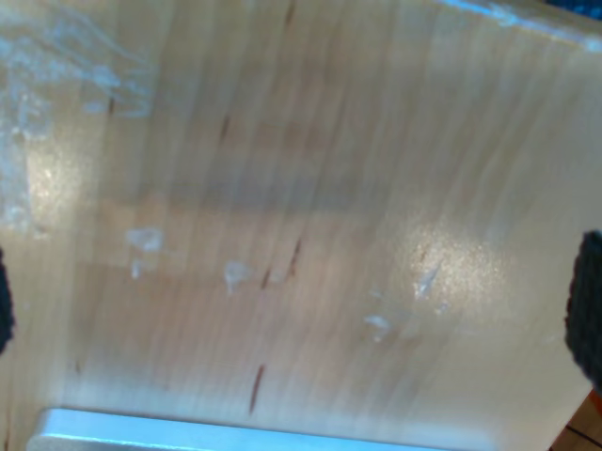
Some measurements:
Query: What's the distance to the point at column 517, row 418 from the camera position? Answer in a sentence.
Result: Measured from the camera, the point at column 517, row 418 is 6.5 inches away.
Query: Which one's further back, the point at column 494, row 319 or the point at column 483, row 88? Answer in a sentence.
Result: Between the point at column 494, row 319 and the point at column 483, row 88, the one lying at greater depth is the point at column 494, row 319.
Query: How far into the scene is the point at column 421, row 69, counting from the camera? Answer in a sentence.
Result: Along the camera's viewing axis, the point at column 421, row 69 is 4.3 inches out.
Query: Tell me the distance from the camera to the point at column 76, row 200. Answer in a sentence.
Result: In camera coordinates, the point at column 76, row 200 has a depth of 4.6 inches.
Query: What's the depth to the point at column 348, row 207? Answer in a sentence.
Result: Looking through the camera, the point at column 348, row 207 is about 4.9 inches away.
